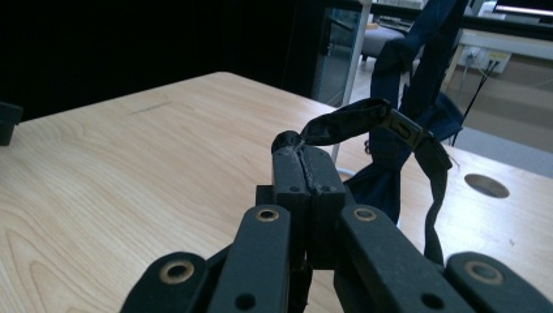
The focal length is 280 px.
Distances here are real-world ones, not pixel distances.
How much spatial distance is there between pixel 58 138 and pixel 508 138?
5.243ft

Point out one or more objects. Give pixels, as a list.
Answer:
- strap [364,120]

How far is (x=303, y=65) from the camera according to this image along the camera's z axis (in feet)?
4.687

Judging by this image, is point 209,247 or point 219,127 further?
point 219,127

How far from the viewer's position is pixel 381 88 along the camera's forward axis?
0.174 metres

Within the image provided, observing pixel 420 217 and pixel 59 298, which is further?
pixel 420 217

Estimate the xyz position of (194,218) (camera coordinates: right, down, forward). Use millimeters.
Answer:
(-77, 59, 270)

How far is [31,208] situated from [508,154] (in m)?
2.202

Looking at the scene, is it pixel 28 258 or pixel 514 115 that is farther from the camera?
pixel 514 115

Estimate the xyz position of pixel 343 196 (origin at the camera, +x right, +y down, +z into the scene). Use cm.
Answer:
(1.9, 1.1, 8.1)

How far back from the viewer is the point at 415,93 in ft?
0.580

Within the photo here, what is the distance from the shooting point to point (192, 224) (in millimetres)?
262

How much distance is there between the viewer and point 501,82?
118.0 cm

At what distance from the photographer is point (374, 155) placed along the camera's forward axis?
20.7 centimetres

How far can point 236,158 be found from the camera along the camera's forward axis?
360mm

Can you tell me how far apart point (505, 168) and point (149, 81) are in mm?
1209

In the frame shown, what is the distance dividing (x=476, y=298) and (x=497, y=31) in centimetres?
111.3

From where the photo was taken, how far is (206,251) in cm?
24.0
